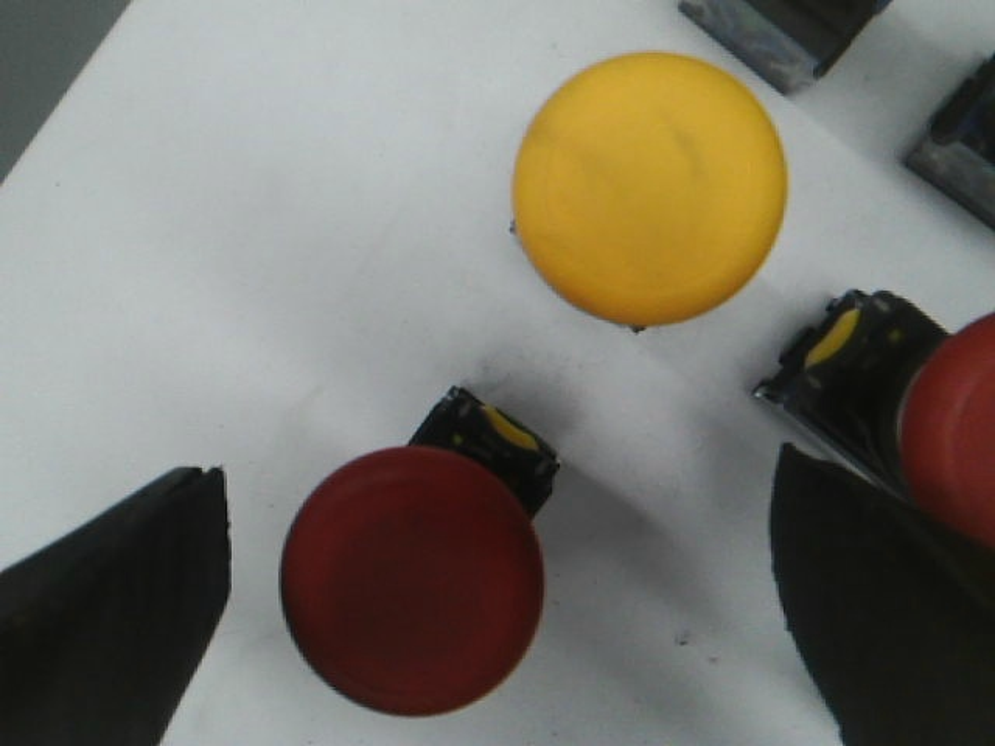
Would moving the gripper leftward in the image take it from the red button @ [412, 580] toward the yellow button @ [652, 187]?

no

Drawing a vertical divider line midway between the yellow button @ [652, 187] and the red button @ [412, 580], which side of it is the yellow button @ [652, 187] on, left or right?

right

